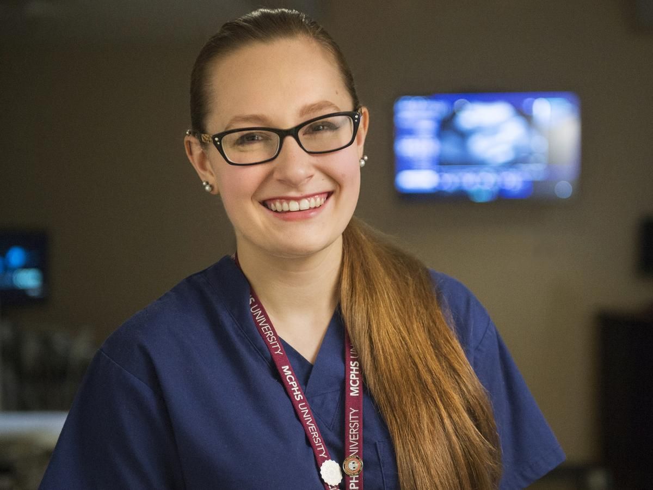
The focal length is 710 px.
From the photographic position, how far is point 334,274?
1.32 metres

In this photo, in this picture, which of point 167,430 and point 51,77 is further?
point 51,77

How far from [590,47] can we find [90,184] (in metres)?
3.04

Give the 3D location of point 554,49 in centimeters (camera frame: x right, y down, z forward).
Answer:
(129, -110, 400)

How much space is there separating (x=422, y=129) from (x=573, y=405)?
1.79m

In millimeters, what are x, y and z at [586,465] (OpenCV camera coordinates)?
(1454, 1232, 3955)

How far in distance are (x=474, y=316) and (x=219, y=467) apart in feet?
1.82

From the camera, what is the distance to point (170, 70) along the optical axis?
424cm

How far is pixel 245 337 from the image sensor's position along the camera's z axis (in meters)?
1.24

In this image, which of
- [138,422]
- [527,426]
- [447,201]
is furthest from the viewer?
[447,201]

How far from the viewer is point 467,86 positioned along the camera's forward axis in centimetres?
401

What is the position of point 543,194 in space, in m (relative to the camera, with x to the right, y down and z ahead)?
(1.20, -0.28, 3.92)

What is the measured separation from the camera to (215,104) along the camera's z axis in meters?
1.18

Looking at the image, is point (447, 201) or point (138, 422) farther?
point (447, 201)

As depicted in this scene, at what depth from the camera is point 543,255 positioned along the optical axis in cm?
404

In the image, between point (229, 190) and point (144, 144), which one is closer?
point (229, 190)

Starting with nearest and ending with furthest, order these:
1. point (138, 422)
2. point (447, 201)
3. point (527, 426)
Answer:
point (138, 422), point (527, 426), point (447, 201)

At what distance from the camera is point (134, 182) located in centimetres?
427

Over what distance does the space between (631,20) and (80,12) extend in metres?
3.10

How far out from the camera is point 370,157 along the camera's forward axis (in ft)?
13.4

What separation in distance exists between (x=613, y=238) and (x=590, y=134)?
0.60m

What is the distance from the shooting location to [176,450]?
116cm

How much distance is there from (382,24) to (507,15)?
71 cm
